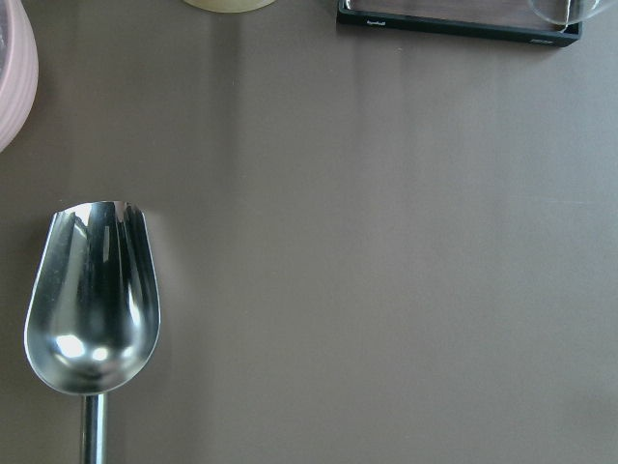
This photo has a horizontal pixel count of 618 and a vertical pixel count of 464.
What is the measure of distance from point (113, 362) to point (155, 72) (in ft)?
0.776

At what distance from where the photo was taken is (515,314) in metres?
0.390

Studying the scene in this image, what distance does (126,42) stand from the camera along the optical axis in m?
0.375

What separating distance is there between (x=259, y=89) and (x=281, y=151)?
0.184ft

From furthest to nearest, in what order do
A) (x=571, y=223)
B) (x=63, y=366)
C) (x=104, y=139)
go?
(x=571, y=223) > (x=104, y=139) > (x=63, y=366)

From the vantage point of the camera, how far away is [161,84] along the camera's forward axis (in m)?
0.376

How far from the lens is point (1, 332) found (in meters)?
0.360

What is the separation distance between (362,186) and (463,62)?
0.143m

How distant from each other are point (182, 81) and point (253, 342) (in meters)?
0.228

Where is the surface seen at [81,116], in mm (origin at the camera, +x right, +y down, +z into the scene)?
(-190, -95, 370)

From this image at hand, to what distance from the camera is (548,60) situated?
1.311 feet

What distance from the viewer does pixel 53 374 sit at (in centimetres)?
32.1

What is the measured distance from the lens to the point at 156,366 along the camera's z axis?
1.207 ft

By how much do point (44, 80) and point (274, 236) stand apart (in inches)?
9.05

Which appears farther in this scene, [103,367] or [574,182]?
[574,182]

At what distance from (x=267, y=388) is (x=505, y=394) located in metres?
0.206

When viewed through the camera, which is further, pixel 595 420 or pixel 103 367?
pixel 595 420

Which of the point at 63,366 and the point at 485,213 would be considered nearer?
the point at 63,366

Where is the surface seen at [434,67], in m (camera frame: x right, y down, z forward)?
(0.109, -0.144, 0.392)

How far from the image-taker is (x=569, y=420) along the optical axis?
390 mm

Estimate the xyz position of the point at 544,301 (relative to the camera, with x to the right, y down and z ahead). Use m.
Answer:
(0.206, 0.062, 0.392)

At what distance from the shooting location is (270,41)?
0.383 meters

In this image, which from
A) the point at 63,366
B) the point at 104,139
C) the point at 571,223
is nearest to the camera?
the point at 63,366
